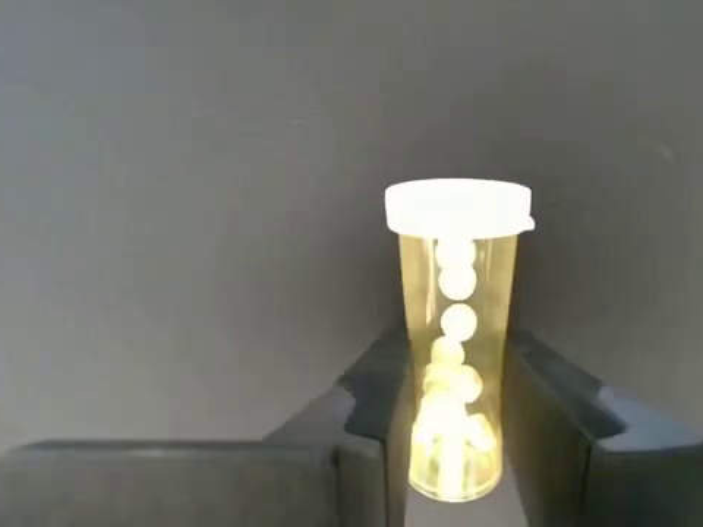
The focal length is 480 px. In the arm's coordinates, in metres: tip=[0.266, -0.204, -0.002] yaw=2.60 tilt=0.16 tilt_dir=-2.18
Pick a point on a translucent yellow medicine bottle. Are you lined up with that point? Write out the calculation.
Translucent yellow medicine bottle: at (454, 372)
Going straight down, the gripper lands at: (450, 350)
Offset right in the image ~ -0.001 m
Offset up in the image ~ 0.003 m
Image right, in the arm's axes = (cos(yaw), sin(yaw)) = (cos(2.60), sin(2.60)) = (-0.857, 0.516)
Image up, in the arm's axes = (-sin(yaw), cos(yaw)) = (-0.516, -0.857)
Move = offset right * image right + offset up * image up = -0.001 * (-0.857, 0.516) + 0.003 * (-0.516, -0.857) = (-0.001, -0.003) m
Goal = tip + move = (0.266, -0.204) + (-0.001, -0.003) = (0.265, -0.207) m
Length of the move = sqrt((-0.001)**2 + (-0.003)**2) = 0.003 m
Lined up (within 0.02 m)? 0.003 < 0.02, so yes
